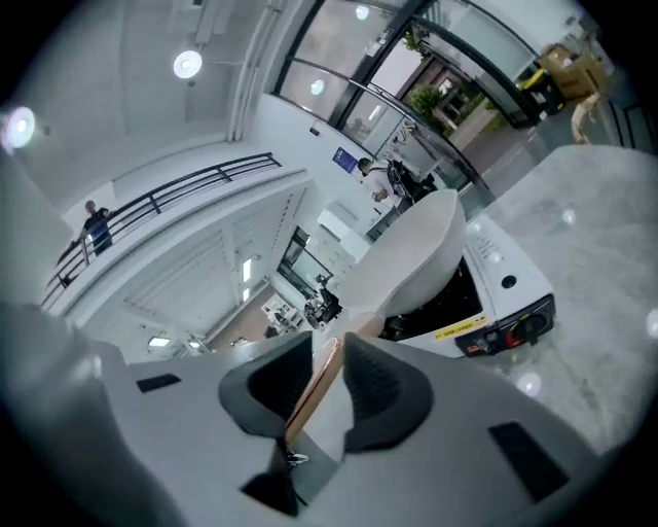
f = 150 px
The range from the camera to the surface at (267, 176) is seven feet.
By my estimate, the surface at (199, 216) is five feet from the camera.
The distance between the camera and the surface at (284, 211) comes out to twelve feet.
Between the surface at (211, 237) and the surface at (356, 172), the one that lies farther from the camera is the surface at (356, 172).
The surface at (432, 132) is at a depth of five feet.
The range from the camera to the surface at (229, 187) is six feet.
